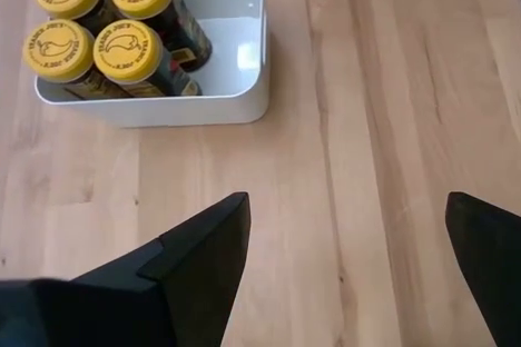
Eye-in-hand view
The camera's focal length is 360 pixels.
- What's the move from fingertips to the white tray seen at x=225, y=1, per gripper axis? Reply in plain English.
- Estimate: 0.103 metres to the left, 0.074 metres up and 0.309 metres forward.
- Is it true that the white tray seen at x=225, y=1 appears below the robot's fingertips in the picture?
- No.
